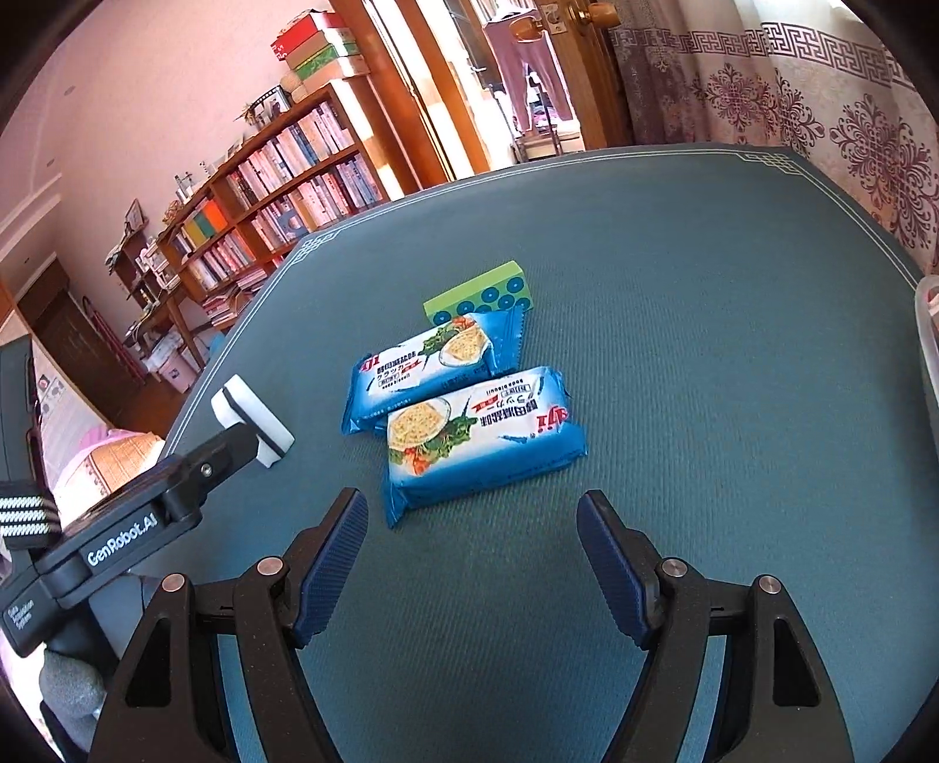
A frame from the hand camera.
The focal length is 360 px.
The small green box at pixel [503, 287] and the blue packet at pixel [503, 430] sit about 9.4 cm from each other.
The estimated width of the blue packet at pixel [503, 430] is 4.6 cm.
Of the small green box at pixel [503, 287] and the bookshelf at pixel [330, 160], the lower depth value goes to the small green box.
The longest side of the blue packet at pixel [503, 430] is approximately 7.9 cm.
